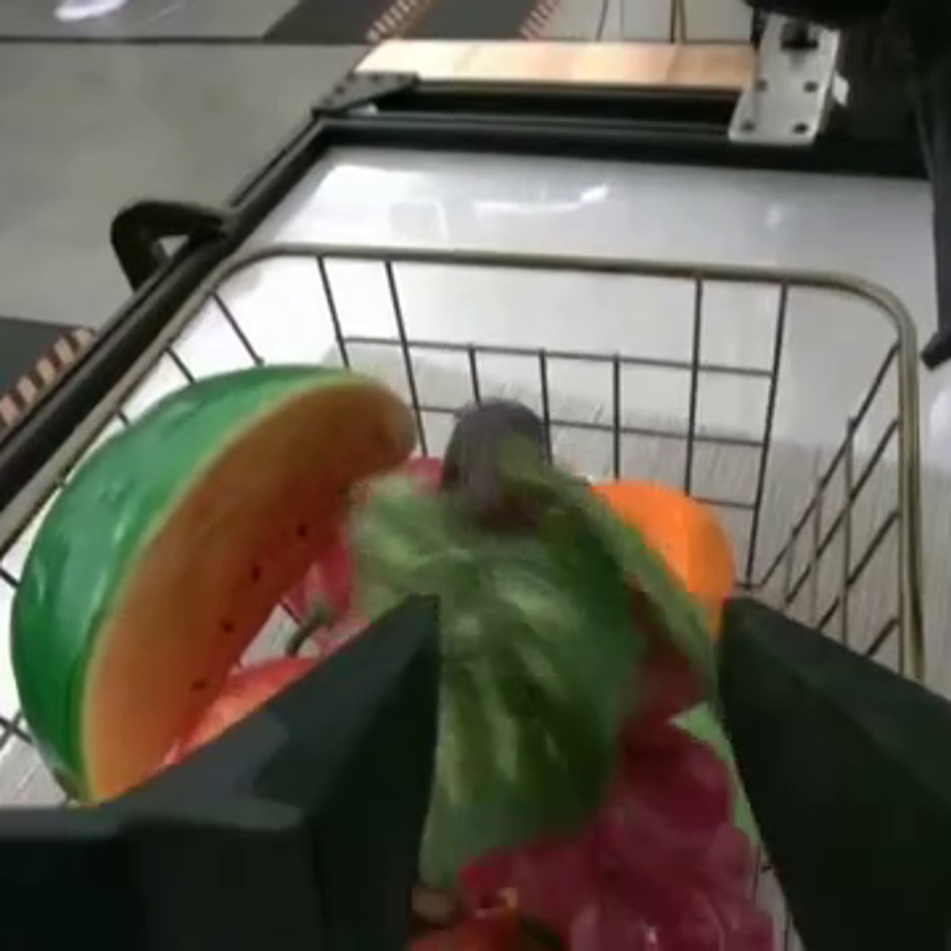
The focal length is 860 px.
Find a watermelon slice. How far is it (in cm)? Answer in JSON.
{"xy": [194, 582], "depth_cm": 21.2}
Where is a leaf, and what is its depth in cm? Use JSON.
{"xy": [527, 648], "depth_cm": 12.4}
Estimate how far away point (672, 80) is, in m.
0.57
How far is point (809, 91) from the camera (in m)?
0.51
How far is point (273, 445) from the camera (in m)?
0.22
